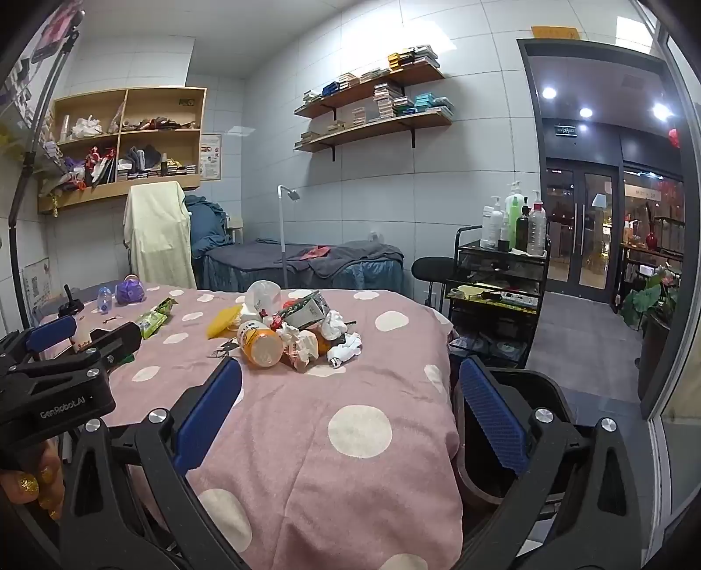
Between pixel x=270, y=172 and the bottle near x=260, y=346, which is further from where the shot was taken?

That's pixel x=270, y=172.

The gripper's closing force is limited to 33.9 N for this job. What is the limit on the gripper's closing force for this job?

33.9 N

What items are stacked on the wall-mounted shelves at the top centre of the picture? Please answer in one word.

Books

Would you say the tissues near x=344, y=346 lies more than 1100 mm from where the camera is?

no

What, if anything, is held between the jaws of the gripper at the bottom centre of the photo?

The gripper's jaws are open and hold nothing.

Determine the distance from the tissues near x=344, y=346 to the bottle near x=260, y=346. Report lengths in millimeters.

Around 163 mm.

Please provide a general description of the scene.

The photo shows a tiled room in which a surface draped with spotted fabric bears a pile of crumpled paper, packaging and other small items. Wall shelves, a bed and a dark cart with bottles on top stand around it. An open doorway on the right leads to an area with glass doors and ceiling lights.

